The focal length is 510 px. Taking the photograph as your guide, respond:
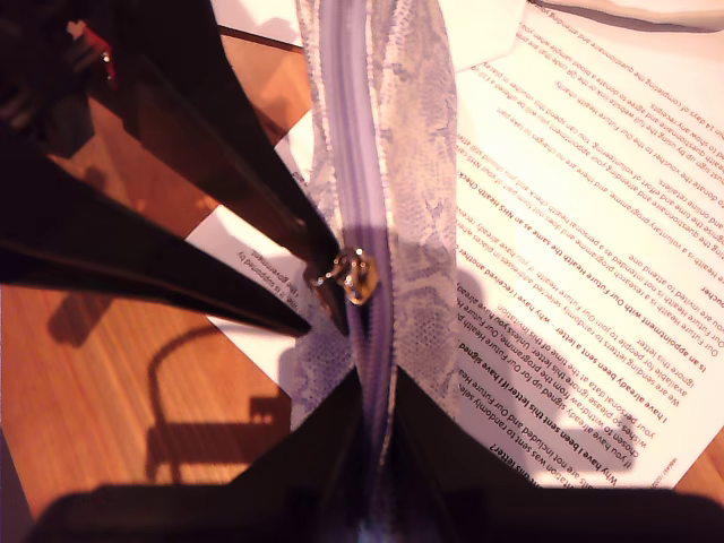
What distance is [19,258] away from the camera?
0.103m

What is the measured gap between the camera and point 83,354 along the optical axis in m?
0.215

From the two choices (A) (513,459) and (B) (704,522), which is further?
(A) (513,459)

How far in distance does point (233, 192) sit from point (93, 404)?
0.431 feet

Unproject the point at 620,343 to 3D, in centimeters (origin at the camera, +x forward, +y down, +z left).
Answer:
(19.7, 2.6, -9.6)

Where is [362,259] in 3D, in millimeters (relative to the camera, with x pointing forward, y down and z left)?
(115, -3, 2)

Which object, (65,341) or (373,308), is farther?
(65,341)

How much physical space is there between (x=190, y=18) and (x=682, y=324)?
19.6 centimetres

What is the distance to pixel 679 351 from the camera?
0.195 m

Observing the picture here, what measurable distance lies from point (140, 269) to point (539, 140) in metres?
0.169

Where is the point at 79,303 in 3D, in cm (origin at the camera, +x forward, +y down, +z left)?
(21.9, 1.2, 12.3)

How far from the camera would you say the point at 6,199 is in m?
0.097

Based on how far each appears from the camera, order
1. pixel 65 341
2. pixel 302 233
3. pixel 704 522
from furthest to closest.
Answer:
pixel 65 341, pixel 302 233, pixel 704 522

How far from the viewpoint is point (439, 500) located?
0.245 feet

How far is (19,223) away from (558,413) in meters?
0.179

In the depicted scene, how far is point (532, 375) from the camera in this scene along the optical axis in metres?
0.197

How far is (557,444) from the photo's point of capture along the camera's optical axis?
19.2 centimetres

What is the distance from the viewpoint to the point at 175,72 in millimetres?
116

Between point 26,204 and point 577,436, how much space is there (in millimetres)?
186

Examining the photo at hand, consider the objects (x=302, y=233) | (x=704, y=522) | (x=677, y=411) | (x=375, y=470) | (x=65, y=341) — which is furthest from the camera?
(x=65, y=341)

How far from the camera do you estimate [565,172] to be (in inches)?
8.37

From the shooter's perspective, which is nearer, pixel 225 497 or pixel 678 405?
pixel 225 497
